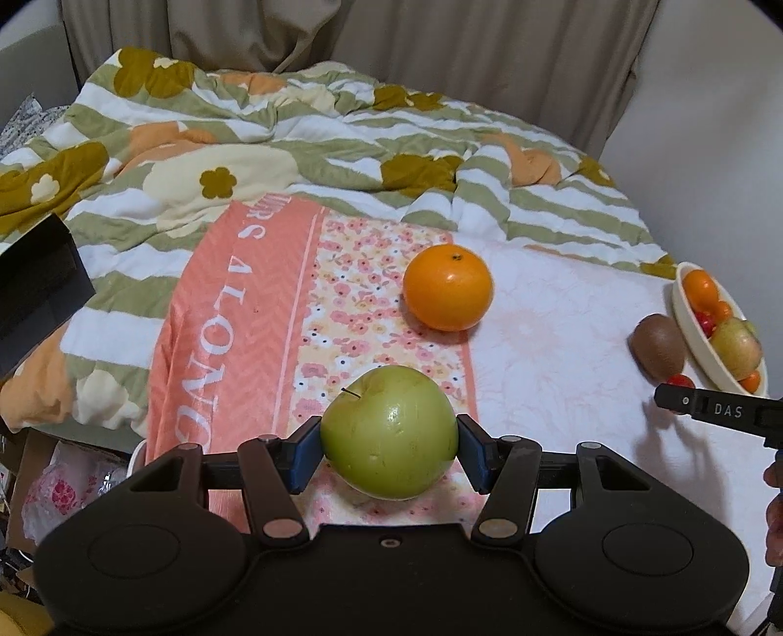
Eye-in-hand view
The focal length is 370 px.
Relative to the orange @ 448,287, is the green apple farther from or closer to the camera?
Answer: closer
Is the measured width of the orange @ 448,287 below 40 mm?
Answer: no
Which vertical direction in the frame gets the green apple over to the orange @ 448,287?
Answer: up
